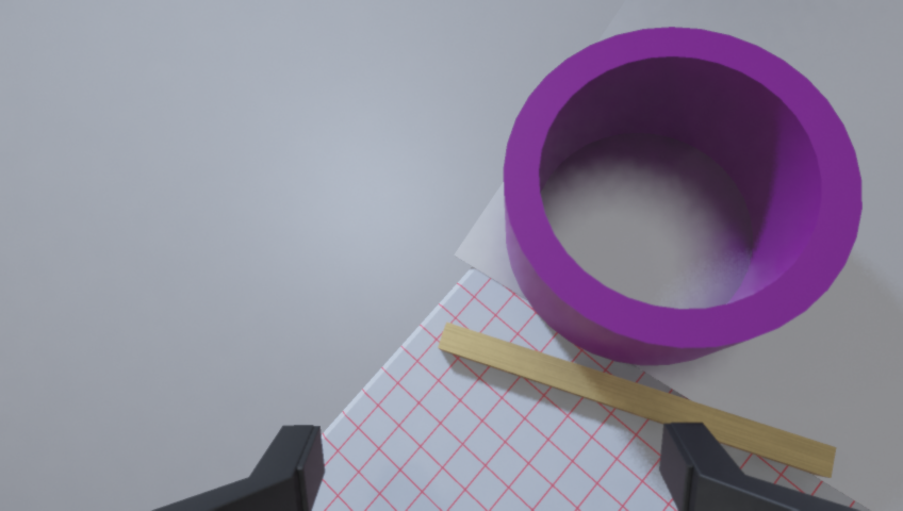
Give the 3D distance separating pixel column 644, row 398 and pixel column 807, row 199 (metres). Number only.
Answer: 0.076
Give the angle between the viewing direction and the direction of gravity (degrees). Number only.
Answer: 17
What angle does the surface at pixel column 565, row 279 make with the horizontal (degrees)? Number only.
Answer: 0
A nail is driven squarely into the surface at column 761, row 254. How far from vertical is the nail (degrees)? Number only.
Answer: 90
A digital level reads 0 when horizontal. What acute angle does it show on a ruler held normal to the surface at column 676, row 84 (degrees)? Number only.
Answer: 0
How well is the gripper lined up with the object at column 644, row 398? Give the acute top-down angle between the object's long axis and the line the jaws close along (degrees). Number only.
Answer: 19
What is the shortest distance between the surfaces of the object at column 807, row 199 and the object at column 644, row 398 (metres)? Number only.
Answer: 0.006
